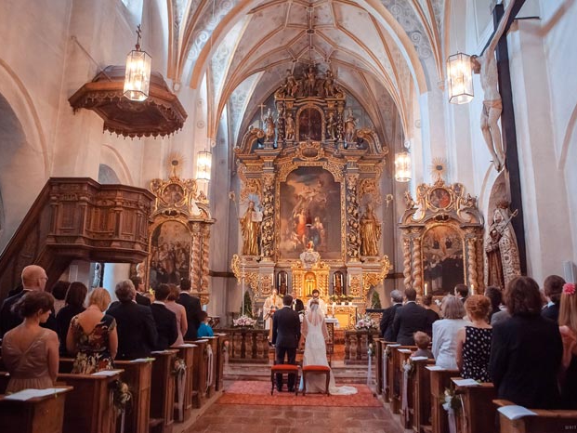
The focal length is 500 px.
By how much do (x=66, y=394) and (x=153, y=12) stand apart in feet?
40.3

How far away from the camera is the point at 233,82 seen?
18.5 meters

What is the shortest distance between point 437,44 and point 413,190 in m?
5.25

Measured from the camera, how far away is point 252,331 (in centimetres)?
1190

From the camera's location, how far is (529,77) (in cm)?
866

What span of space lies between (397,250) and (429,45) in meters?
9.29

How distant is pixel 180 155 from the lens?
1449cm

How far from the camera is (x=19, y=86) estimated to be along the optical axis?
7801 mm

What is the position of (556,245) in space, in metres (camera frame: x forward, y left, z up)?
(8.02, -4.31, -0.47)

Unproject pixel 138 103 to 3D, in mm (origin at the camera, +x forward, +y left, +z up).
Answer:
(8634, 2579, 1947)

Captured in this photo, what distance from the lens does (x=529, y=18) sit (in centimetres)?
876

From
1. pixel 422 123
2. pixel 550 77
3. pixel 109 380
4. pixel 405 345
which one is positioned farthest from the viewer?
pixel 422 123

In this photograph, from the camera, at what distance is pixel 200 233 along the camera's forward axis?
14.2 metres

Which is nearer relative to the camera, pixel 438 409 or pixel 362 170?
pixel 438 409

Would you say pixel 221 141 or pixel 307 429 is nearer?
pixel 307 429

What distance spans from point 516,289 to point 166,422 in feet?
12.9

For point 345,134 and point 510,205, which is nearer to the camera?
point 510,205

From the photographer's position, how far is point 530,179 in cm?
843

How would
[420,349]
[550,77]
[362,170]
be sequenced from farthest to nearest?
[362,170]
[550,77]
[420,349]

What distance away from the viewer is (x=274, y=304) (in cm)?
1566

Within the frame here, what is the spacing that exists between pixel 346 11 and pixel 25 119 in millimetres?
12779

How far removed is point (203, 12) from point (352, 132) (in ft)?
26.6

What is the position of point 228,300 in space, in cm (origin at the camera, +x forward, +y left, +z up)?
(2099, 253, -353)
